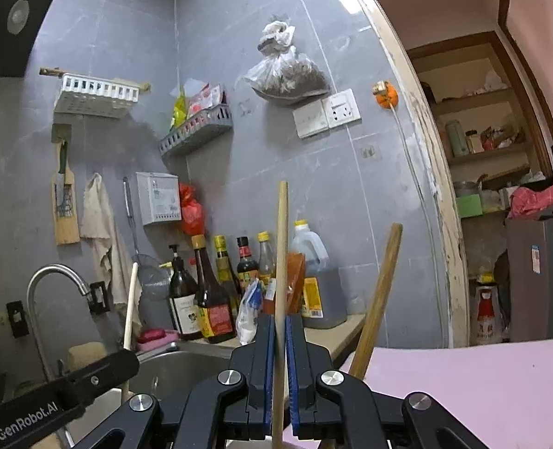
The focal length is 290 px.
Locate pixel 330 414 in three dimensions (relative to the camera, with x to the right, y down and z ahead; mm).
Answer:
(16, 54, 67)

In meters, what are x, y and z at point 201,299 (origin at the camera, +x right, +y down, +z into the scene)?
(-0.183, 0.179, 0.656)

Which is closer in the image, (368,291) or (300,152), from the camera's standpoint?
(368,291)

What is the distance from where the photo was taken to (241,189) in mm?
842

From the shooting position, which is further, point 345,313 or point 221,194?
point 221,194

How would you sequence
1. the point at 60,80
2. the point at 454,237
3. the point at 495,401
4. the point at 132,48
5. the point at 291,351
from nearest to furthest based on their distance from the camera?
the point at 291,351 < the point at 495,401 < the point at 454,237 < the point at 60,80 < the point at 132,48

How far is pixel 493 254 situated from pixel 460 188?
48.2cm

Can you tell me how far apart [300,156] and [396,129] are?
0.835 feet

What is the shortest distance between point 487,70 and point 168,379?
2.399m

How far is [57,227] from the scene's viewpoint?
565 mm

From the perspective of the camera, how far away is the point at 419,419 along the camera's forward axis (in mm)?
55

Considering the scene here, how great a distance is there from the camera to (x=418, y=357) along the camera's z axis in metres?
0.348

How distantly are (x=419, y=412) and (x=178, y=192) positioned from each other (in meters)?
0.871

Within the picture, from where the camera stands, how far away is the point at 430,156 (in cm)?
55.8

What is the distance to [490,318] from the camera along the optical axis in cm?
113.3

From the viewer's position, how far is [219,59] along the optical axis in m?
0.878

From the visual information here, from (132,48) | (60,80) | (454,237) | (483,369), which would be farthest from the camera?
(132,48)

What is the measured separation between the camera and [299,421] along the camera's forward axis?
0.217 feet

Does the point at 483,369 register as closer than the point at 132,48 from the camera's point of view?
Yes

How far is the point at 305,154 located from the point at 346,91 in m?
0.198

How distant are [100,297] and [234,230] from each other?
17.47 inches

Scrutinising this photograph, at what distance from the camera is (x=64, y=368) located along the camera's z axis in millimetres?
384

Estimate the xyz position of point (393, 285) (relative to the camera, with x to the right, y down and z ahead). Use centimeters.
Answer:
(27.2, 13.7, 60.8)
